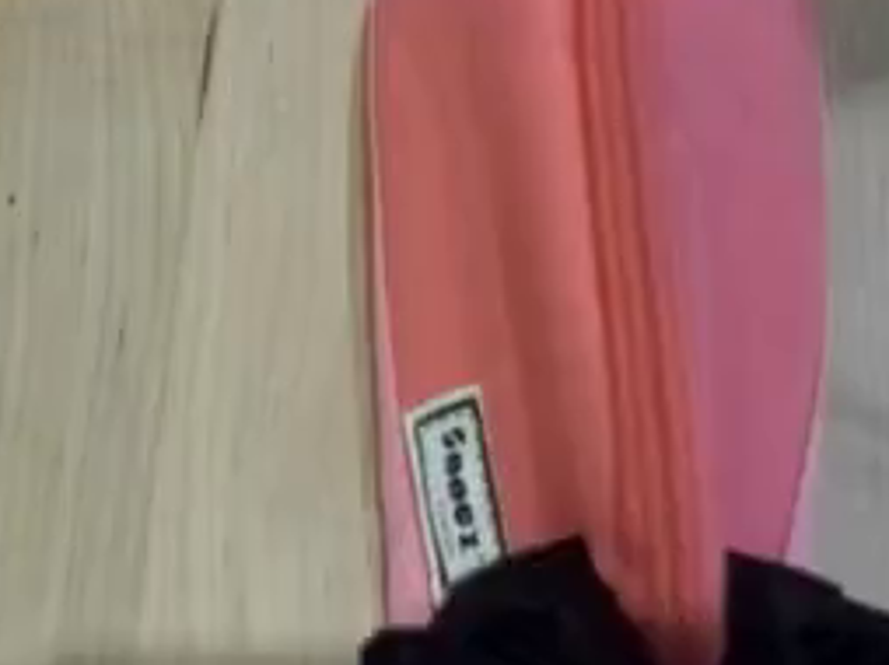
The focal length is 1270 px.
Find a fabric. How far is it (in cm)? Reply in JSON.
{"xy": [596, 29], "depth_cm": 19.5}
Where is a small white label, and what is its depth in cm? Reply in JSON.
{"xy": [463, 533], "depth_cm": 21.5}
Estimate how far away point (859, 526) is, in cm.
26.9
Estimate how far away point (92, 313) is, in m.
0.284
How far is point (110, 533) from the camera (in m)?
0.272
